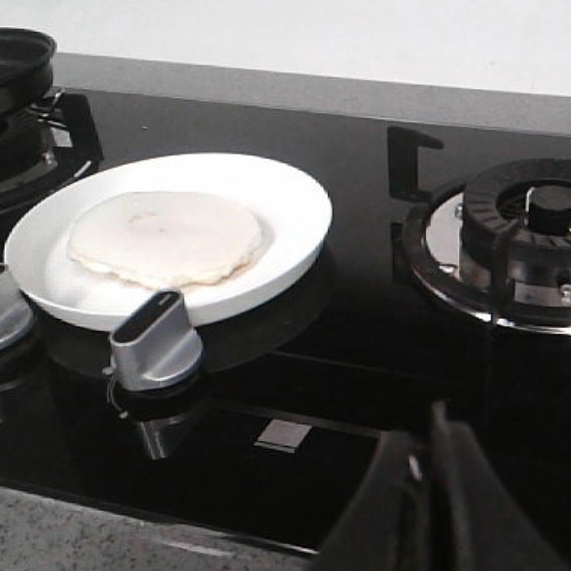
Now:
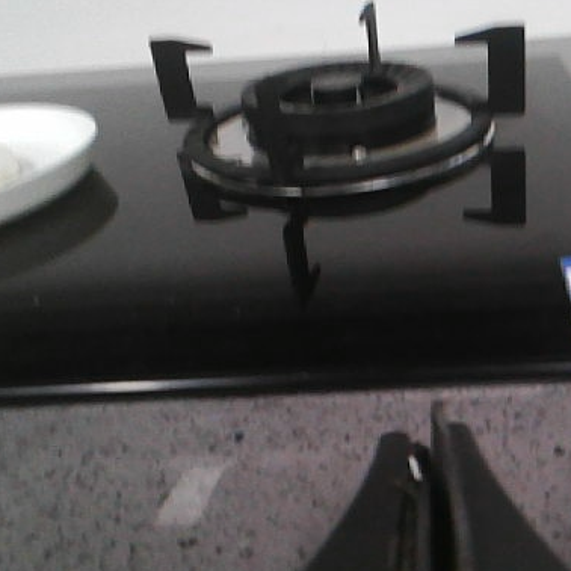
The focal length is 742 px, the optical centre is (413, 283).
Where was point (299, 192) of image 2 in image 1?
[506, 323]
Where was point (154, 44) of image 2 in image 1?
[391, 133]
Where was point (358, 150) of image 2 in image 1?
[566, 288]
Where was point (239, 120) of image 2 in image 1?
[452, 202]
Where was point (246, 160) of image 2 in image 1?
[458, 267]
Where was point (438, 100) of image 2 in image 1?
out of view
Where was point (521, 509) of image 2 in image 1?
out of view
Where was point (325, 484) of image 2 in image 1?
out of view
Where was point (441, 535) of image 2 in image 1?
on the gripper
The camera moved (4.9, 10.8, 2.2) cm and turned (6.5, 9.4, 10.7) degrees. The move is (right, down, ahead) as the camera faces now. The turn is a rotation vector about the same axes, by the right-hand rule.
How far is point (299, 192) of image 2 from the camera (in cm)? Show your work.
Same point in image 1: (506, 323)
Lens distortion: small
Without the rotation = (506, 323) rotated by (-6.5, -9.4, -10.7) degrees = (398, 401)
Shift in y = 401 - 192 = 209 px
Pixels from centre = 401 - 283 = 118 px
Depth = (focal length * move down - pixels from centre * move ahead) / shift = (742 * 10.8 - 118 * 2.2) / 209 = (8013.6 - 259.6) / 209 = 7754 / 209 = 37.1 cm
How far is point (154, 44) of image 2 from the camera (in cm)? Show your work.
Same point in image 1: (391, 133)
Lens distortion: small
Without the rotation = (391, 133) rotated by (-6.5, -9.4, -10.7) degrees = (249, 235)
Shift in y = 235 - 44 = 191 px
Pixels from centre = 235 - 283 = -48 px
Depth = (focal length * move down - pixels from centre * move ahead) / shift = (742 * 10.8 - (-48) * 2.2) / 191 = (8013.6 - (-105.6)) / 191 = 8119.2 / 191 = 42.5 cm
